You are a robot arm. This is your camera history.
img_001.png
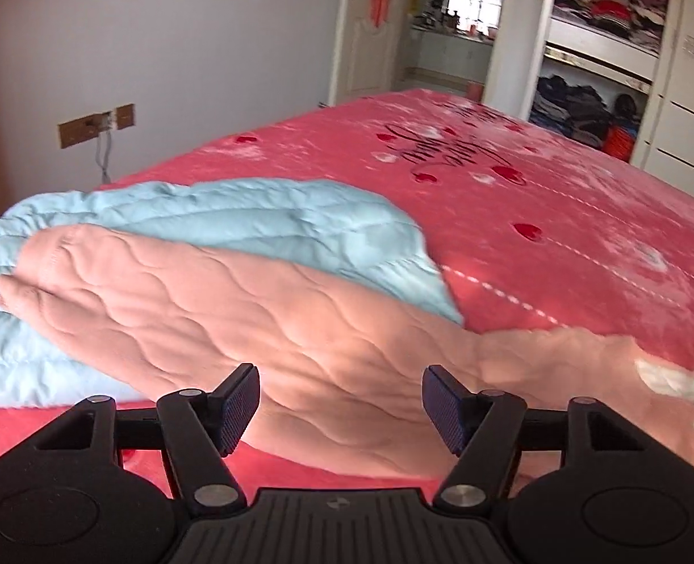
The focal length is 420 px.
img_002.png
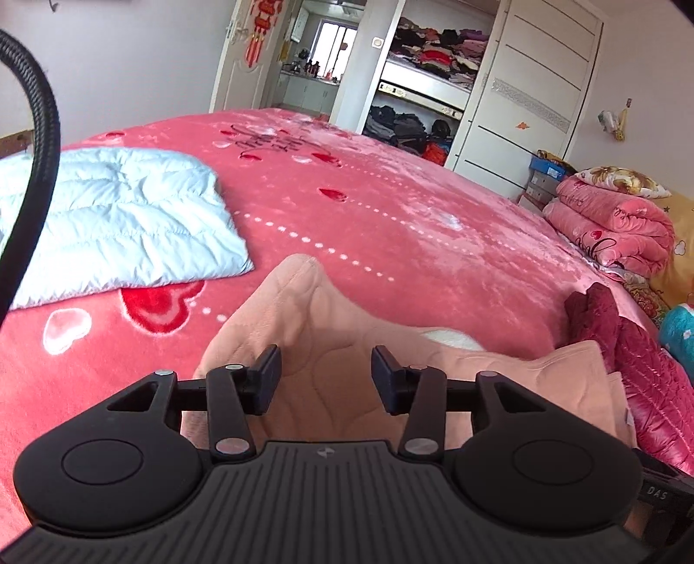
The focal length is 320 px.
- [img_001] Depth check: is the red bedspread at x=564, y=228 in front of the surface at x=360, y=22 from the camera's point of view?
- yep
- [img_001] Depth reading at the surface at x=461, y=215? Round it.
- 0.5 m
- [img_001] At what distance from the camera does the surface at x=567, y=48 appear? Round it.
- 1.8 m
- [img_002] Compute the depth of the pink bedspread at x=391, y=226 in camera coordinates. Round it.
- 0.4 m
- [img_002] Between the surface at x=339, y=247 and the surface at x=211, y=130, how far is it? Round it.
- 0.5 m
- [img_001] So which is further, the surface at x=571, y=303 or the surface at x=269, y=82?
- the surface at x=269, y=82
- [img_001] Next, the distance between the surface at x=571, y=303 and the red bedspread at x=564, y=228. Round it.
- 0.2 m
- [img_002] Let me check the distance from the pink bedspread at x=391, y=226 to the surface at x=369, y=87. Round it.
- 2.0 m
